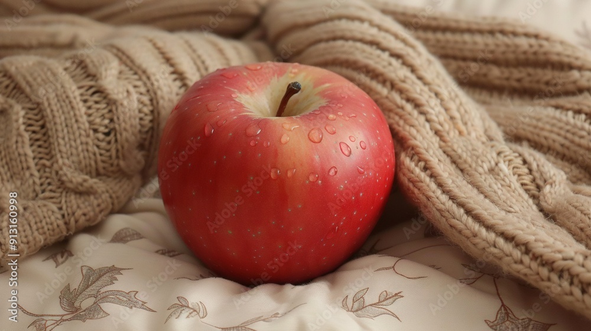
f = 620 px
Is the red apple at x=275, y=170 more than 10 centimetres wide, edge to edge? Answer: no
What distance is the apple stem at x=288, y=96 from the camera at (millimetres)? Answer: That's 221 millimetres.
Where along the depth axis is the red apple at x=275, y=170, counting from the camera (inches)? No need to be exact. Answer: Close to 8 inches.
